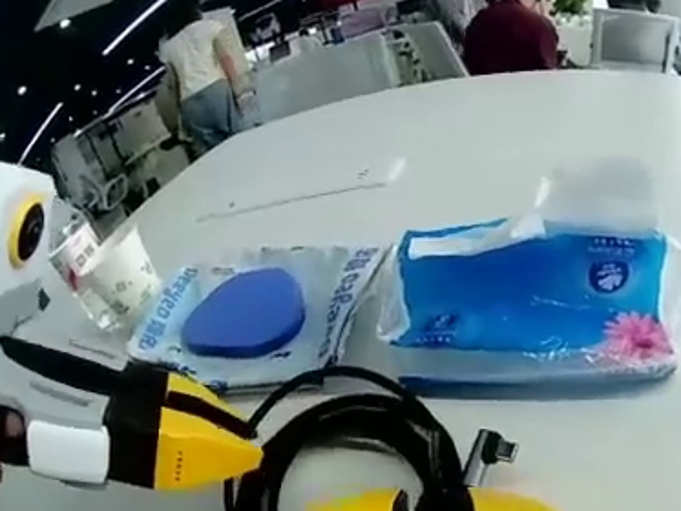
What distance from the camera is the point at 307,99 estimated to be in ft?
4.18

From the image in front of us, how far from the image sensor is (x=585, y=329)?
0.15 metres

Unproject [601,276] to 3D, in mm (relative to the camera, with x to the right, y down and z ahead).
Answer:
(122, 6, 152)

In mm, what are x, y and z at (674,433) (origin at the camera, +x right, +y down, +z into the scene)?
(144, 74, 107)

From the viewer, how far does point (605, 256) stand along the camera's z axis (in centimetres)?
15.0

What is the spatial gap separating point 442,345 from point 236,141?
1.07 m

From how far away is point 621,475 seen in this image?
10.7cm

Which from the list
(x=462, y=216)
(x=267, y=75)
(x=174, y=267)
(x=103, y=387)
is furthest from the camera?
(x=267, y=75)

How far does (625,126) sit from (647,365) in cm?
40.9

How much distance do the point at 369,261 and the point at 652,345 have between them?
7.15 inches

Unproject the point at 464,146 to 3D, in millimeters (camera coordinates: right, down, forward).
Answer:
(144, -136, 439)

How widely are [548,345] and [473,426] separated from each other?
0.168ft

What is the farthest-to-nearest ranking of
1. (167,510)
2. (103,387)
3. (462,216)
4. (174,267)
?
(174,267) > (462,216) > (167,510) > (103,387)

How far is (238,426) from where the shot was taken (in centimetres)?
17.1

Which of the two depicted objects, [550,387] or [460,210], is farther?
[460,210]

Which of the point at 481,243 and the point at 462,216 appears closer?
the point at 481,243

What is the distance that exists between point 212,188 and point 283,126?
0.36 metres

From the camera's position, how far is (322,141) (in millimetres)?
677

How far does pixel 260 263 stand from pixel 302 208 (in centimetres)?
12.2

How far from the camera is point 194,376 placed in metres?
0.25

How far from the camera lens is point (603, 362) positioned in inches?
5.35

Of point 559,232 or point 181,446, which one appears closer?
point 181,446

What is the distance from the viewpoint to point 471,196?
0.33m
